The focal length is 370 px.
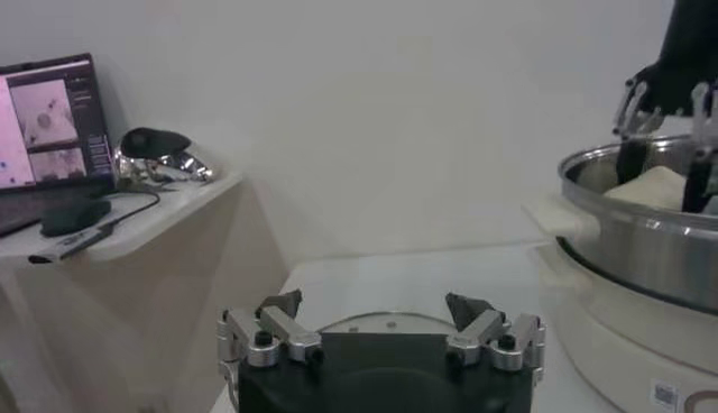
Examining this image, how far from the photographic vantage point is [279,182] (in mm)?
735

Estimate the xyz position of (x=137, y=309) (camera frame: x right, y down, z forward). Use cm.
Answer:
(-54.5, 24.6, 89.2)

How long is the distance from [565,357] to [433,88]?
1.481ft

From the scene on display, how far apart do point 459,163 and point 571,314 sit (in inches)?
13.37

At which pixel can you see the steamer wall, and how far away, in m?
(645,242), 0.285 m

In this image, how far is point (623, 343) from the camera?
33.4 centimetres

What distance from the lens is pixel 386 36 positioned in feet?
2.042

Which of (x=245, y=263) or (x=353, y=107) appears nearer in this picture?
(x=353, y=107)

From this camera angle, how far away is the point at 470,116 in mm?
646

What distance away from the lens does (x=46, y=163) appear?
749mm

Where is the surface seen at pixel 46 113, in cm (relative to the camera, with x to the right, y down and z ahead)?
(-62.4, -18.6, 72.5)

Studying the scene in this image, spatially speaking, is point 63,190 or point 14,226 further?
point 63,190

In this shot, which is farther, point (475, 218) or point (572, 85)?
point (475, 218)

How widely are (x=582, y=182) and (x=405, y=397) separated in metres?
0.398

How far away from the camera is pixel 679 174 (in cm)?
41.1

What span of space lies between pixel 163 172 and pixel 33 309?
2.093 feet

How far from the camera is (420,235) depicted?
72.8cm

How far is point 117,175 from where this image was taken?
27.35 inches
